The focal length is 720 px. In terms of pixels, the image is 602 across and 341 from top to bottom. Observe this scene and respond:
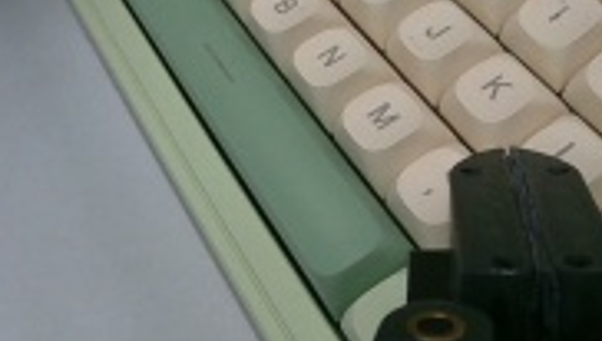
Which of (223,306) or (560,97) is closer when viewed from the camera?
(560,97)

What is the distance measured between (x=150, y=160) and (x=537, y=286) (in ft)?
0.424

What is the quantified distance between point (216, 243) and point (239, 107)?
0.087 ft

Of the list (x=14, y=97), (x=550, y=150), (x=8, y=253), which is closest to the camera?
(x=550, y=150)

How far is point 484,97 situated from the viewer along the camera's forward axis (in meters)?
0.125

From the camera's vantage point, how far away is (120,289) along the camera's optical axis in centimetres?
16.7

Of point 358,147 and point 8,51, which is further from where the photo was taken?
point 8,51

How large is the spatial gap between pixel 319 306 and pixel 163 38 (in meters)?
0.073

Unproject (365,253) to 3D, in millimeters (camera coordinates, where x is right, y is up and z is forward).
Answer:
(11, -14, 120)

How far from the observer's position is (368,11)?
0.146m

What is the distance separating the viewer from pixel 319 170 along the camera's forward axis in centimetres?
13.2

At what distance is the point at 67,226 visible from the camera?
7.13 inches

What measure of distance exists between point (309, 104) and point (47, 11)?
116mm

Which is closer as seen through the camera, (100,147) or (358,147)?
(358,147)

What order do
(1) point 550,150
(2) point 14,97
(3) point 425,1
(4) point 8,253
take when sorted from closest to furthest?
(1) point 550,150
(3) point 425,1
(4) point 8,253
(2) point 14,97

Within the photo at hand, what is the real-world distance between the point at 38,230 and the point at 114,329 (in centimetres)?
3.6

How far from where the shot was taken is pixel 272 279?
0.423 feet

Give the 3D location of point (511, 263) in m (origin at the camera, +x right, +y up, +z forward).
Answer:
(0.022, -0.010, 0.072)

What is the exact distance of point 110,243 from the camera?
174 millimetres

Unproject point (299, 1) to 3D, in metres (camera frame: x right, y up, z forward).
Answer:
(0.000, 0.035, 0.153)

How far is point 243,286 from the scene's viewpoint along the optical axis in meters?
0.132

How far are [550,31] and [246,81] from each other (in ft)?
0.196

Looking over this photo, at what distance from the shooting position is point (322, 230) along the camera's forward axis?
0.411ft
